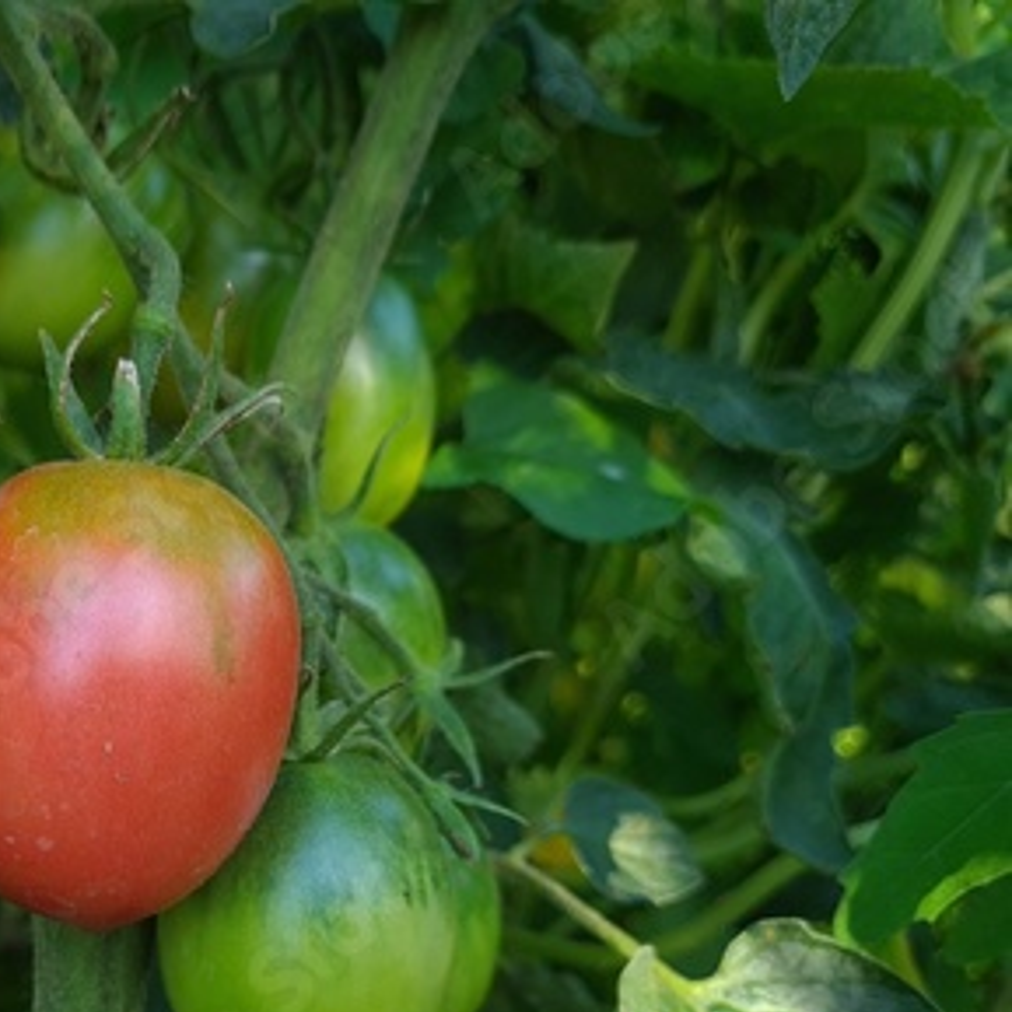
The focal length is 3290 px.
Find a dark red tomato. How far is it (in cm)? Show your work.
Location: (103, 688)
Endpoints: (64, 919), (138, 463)
Size in pixels = √((138 - 64)² + (919 - 463)²) = 462 px
Physical size ≈ 6.6 cm
Depth = focal length × physical size / size in pixels = 3290 × 6.6 / 462 = 47.0 cm
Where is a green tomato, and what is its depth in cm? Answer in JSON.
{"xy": [320, 947], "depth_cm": 48.9}
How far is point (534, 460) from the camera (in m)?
0.619
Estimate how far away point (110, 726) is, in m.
0.468
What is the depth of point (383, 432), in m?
0.589
